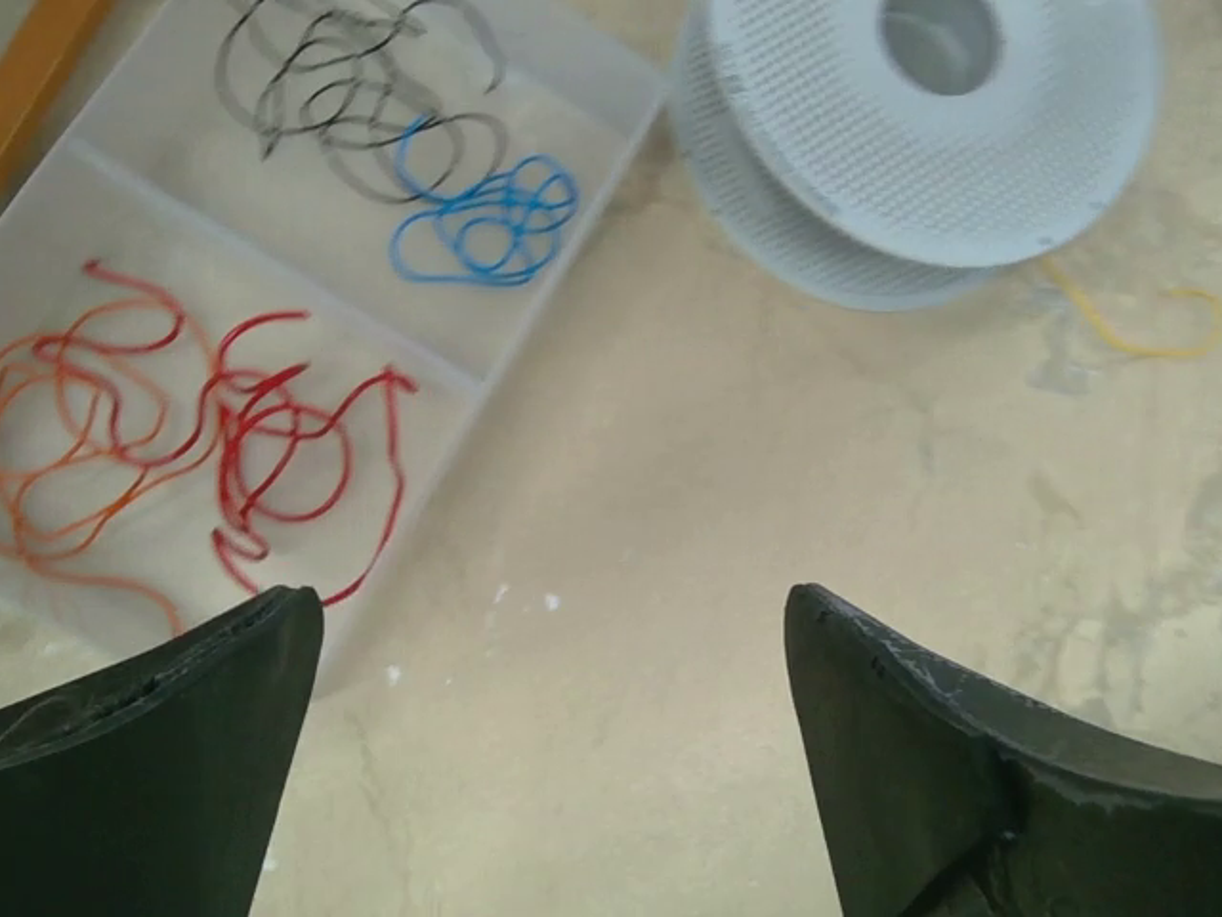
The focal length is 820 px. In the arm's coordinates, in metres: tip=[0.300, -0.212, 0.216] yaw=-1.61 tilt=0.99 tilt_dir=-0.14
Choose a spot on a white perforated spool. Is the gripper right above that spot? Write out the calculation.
White perforated spool: at (862, 134)
Where the gripper would land: (497, 596)
Offset right in the image ≈ 0.135 m
Offset up in the image ≈ 0.178 m
Image right, in the arm's axes = (cos(yaw), sin(yaw)) = (cos(-1.61), sin(-1.61)) = (-0.039, -0.999)
Image up, in the arm's axes = (-sin(yaw), cos(yaw)) = (0.999, -0.039)
Move = offset right × image right + offset up × image up = 0.135 × (-0.039, -0.999) + 0.178 × (0.999, -0.039) = (0.173, -0.142) m
Target = tip + move = (0.300, -0.212) + (0.173, -0.142) = (0.473, -0.354) m
Length of the move = √(0.173² + (-0.142)²) = 0.224 m
Lined up (within 0.02 m)? 0.224 ≥ 0.02, so no
